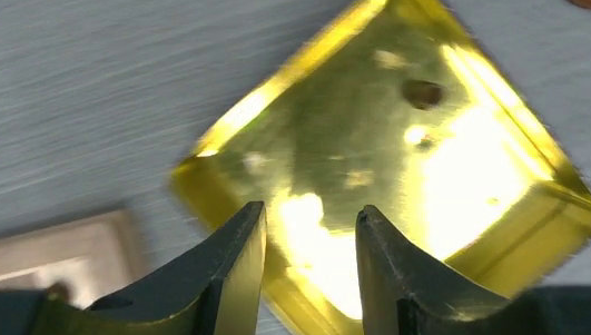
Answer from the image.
> How far from the camera would you say the tray at (296, 67) is? Give it in mm.
273 millimeters
> Is point (322, 269) less than 700 millimeters from the camera? Yes or no?
yes
> point (218, 62) further than 160 millimeters from cam
Yes or no?
yes
> Compute the depth of point (229, 85) in camera coordinates. Give it in mm.
298 millimeters
